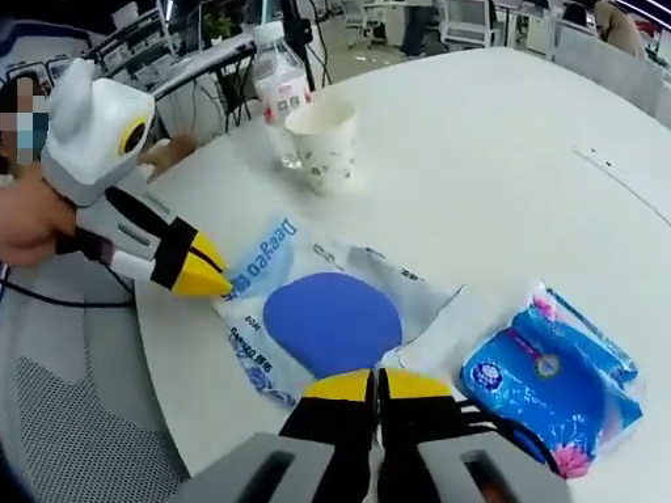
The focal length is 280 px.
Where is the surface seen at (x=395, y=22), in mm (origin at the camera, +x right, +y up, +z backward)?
(739, 3292, -2923)

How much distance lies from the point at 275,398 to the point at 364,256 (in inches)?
5.15

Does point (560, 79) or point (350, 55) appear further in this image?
point (350, 55)

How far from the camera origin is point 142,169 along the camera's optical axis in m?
0.653

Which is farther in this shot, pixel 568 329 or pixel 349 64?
pixel 349 64

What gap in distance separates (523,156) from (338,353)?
1.034ft

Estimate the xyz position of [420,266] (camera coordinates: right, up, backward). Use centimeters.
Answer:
(6.8, -1.2, -21.7)

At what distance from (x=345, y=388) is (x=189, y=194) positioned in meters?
0.366

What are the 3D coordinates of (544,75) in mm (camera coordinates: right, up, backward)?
(539, 476, -467)

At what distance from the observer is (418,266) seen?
217 mm

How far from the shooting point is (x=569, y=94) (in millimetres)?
388

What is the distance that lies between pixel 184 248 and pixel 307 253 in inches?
4.11

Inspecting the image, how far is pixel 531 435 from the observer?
0.110 m

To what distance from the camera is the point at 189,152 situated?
69.0cm

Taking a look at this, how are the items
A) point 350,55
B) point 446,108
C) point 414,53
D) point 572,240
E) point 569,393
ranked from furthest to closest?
point 350,55 → point 414,53 → point 446,108 → point 572,240 → point 569,393

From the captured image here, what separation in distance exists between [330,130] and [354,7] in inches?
189.27

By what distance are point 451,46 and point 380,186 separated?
11.304 ft

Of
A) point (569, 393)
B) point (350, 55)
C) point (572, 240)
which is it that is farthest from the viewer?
point (350, 55)

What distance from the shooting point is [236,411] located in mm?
173

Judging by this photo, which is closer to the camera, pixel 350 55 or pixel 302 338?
pixel 302 338

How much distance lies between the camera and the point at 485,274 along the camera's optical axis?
200 millimetres

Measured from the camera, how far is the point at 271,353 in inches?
7.53

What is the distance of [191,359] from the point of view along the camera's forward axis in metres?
0.204
